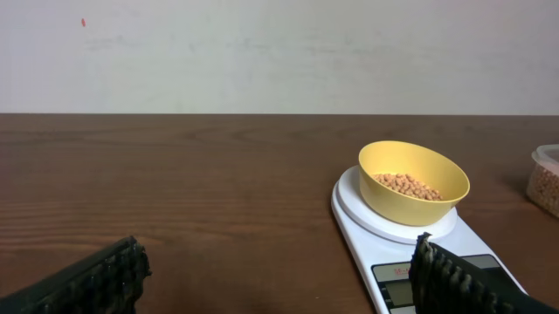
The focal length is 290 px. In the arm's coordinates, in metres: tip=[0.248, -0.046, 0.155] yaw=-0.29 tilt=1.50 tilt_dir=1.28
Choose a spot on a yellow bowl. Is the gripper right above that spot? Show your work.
Yellow bowl: pixel (393, 157)
Going straight down, the gripper lands: below the image
Error right in the image ≈ 0.151 m
Error up in the image ≈ 0.252 m
Image right, in the arm's axes = (cos(yaw), sin(yaw)) = (cos(-0.29), sin(-0.29)) = (0.958, -0.286)
Image up, in the arm's axes = (-sin(yaw), cos(yaw)) = (0.286, 0.958)
Move = error right × image right + error up × image up = 0.151 × (0.958, -0.286) + 0.252 × (0.286, 0.958) = (0.217, 0.198) m
Target = tip + move = (0.248, -0.046) + (0.217, 0.198) = (0.465, 0.152) m
Length of the move = √(0.217² + 0.198²) = 0.294 m
Lined up (within 0.02 m)? 0.294 ≥ 0.02, so no
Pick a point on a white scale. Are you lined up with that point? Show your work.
White scale: pixel (381, 240)
Going straight down, the gripper lands: below the image
Error right in the image ≈ 0.115 m
Error up in the image ≈ 0.148 m
Image right, in the arm's axes = (cos(yaw), sin(yaw)) = (cos(-0.29), sin(-0.29)) = (0.958, -0.286)
Image up, in the arm's axes = (-sin(yaw), cos(yaw)) = (0.286, 0.958)
Move = error right × image right + error up × image up = 0.115 × (0.958, -0.286) + 0.148 × (0.286, 0.958) = (0.152, 0.109) m
Target = tip + move = (0.248, -0.046) + (0.152, 0.109) = (0.400, 0.063) m
Length of the move = √(0.152² + 0.109²) = 0.187 m
Lined up (within 0.02 m)? 0.187 ≥ 0.02, so no
